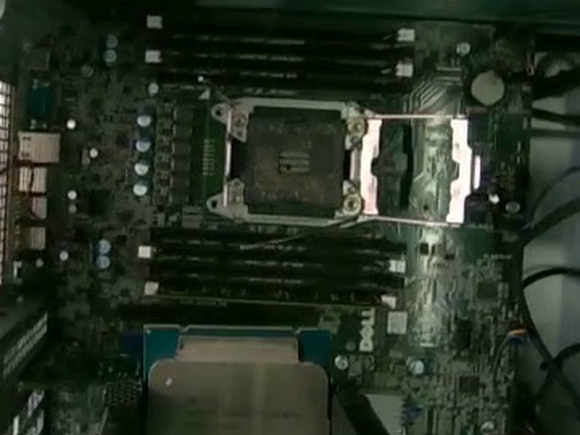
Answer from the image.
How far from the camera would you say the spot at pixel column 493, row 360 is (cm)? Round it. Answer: Maybe 42 centimetres.
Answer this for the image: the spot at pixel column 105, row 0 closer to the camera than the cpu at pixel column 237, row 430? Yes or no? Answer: No.
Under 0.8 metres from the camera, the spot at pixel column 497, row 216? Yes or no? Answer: Yes.
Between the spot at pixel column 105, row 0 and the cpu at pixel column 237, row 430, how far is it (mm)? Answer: Approximately 279 millimetres.
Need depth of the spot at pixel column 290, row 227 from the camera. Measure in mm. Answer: Around 395 millimetres.
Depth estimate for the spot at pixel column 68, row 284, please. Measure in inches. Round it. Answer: Roughly 15 inches.
